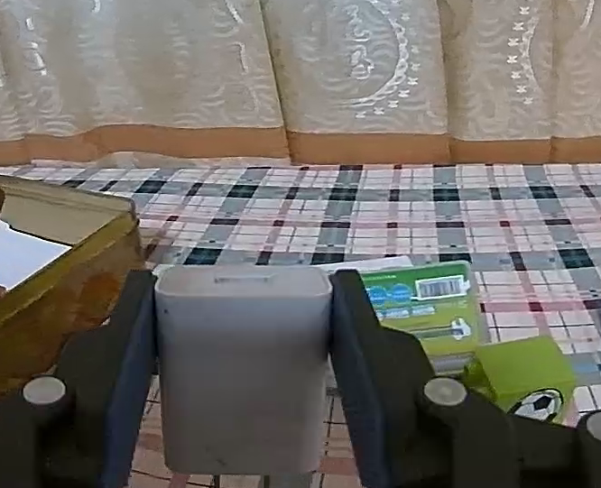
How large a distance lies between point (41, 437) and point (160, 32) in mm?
469

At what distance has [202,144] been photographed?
0.525m

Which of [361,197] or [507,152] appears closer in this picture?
[361,197]

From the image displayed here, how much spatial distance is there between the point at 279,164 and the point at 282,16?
0.451 feet

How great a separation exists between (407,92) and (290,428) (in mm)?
400

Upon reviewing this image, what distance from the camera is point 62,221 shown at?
1.206 feet

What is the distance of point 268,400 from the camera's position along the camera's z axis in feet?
0.383

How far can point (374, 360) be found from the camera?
95mm

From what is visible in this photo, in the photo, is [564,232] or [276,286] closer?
[276,286]

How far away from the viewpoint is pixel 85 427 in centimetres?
7.6

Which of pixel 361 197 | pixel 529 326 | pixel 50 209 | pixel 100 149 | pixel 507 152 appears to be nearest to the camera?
pixel 529 326

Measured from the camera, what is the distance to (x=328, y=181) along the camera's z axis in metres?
0.481

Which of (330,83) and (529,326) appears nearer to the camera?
(529,326)

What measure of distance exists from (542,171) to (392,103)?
15.2cm

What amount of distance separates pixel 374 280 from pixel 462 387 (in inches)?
6.56

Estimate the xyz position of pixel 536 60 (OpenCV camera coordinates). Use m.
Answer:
(0.211, -0.151, 0.438)

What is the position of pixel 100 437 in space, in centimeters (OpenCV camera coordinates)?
(-2.8, 3.0, 7.5)

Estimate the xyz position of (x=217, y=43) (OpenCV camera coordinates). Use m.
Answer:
(-0.072, -0.177, 0.465)

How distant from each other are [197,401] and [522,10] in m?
0.434

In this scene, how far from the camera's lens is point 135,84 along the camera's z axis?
511mm

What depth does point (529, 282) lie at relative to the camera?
1.058 feet

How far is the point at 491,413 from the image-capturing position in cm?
8.1

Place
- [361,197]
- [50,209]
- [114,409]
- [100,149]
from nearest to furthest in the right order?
1. [114,409]
2. [50,209]
3. [361,197]
4. [100,149]
